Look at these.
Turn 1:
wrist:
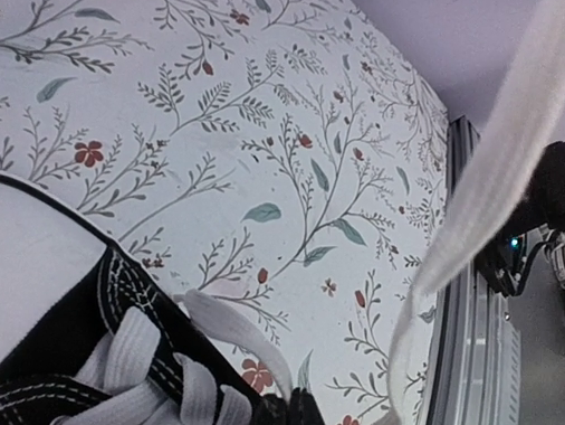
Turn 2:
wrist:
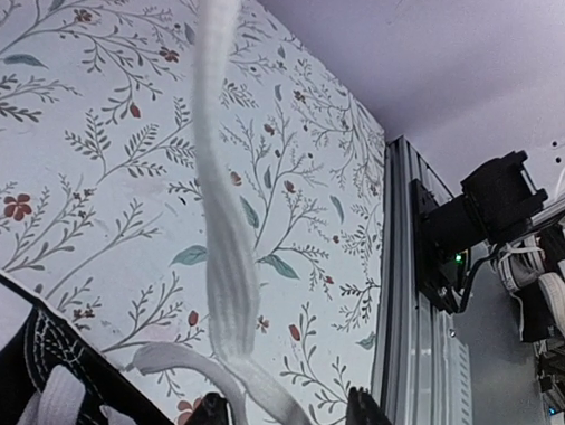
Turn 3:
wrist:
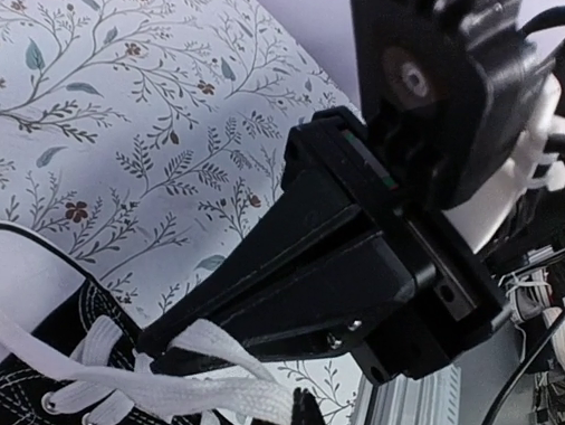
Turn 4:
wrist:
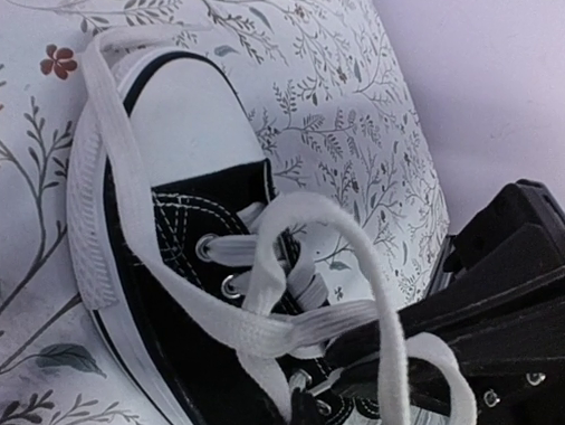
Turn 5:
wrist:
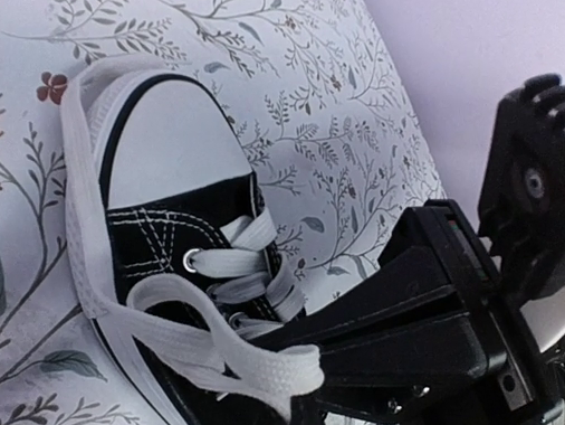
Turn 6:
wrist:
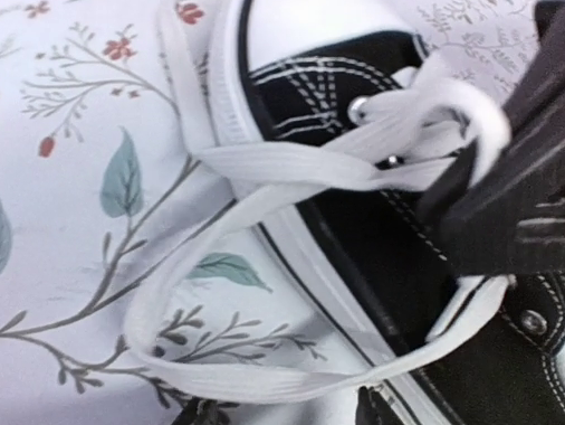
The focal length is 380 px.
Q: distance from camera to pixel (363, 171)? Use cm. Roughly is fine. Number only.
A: 9
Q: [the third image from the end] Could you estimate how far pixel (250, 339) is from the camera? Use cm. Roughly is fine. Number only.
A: 9
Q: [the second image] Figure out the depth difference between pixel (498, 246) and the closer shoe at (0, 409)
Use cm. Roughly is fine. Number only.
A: 30
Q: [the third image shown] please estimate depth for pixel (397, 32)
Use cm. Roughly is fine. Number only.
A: 6
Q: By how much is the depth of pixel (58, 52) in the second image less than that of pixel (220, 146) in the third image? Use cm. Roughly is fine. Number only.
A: 11
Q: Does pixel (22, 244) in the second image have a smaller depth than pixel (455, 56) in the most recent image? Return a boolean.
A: True
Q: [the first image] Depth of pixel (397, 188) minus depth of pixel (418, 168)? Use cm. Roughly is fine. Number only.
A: -5
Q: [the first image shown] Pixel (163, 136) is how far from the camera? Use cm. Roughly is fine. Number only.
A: 18
